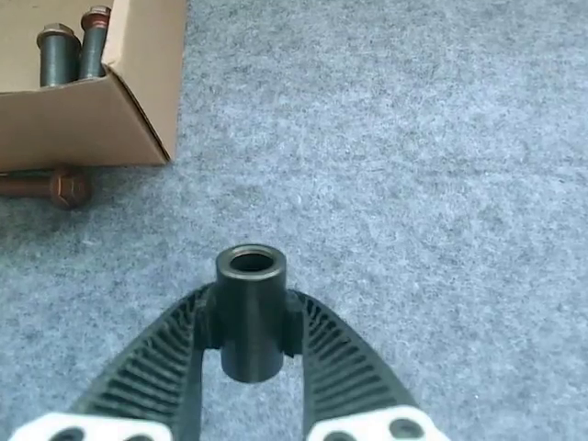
Given the point at (545,378) and the point at (502,122), return the one farther from the camera.
[a] the point at (502,122) [b] the point at (545,378)
[a]
In this picture, how far from the camera is the point at (272,427)?
[a] 15.5 cm [b] 53.8 cm [c] 28.9 cm
[a]
Between the point at (91,103) and the point at (525,99), which is further from where the shot was taken?
[a] the point at (525,99) [b] the point at (91,103)
[a]
Quick one: depth of the point at (562,208)?
[a] 18.0 cm [b] 2.0 cm [c] 4.1 cm [d] 8.6 cm
[a]
Distance of the point at (202,223) relative to the point at (562,208)?
[a] 10.1 cm [b] 15.8 cm
[b]
How far away from the viewer does the point at (202,223) sit?
[a] 68.3 cm [b] 18.8 cm [c] 35.8 cm [d] 130.2 cm
[b]
Calculate the distance from the point at (272,427) to the point at (545,378).
[a] 10.3 cm [b] 6.2 cm
[a]
